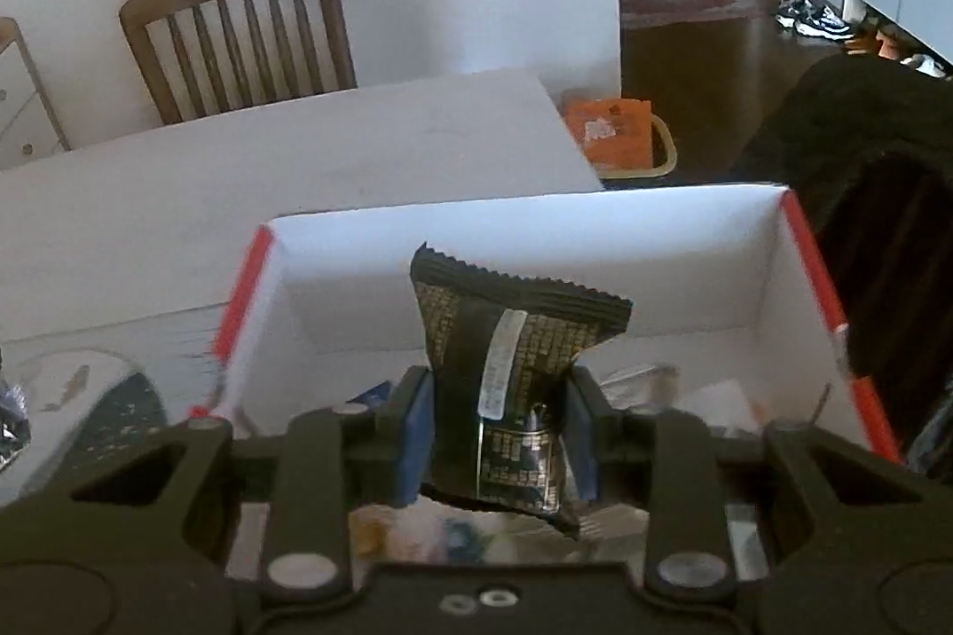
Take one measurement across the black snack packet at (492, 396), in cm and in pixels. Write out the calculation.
Physical span ≈ 5.2 cm
Endpoints: (464, 506), (524, 277)
Span in the image = sqrt((524 - 464)^2 + (506 - 277)^2) = 237 px
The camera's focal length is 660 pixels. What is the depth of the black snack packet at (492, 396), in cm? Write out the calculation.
Depth = focal length * physical span / span in the image = 660 * 5.2 / 237 = 14.5 cm
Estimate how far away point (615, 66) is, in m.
1.454
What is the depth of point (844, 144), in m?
0.580
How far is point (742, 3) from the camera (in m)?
2.585
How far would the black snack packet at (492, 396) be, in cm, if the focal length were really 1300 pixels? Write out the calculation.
Depth = focal length * physical span / span in the image = 1300 * 5.2 / 237 = 28.5 cm
